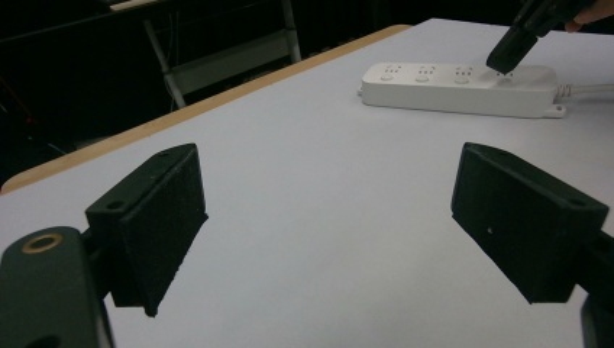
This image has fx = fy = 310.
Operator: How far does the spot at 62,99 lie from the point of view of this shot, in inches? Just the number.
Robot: 65.5
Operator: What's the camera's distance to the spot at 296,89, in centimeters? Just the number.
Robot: 48.1
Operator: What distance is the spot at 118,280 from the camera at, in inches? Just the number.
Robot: 2.7
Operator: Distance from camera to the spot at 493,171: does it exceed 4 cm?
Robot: yes
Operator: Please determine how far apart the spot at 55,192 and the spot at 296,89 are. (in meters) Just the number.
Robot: 0.336
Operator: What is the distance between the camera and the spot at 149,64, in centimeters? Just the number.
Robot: 171.3
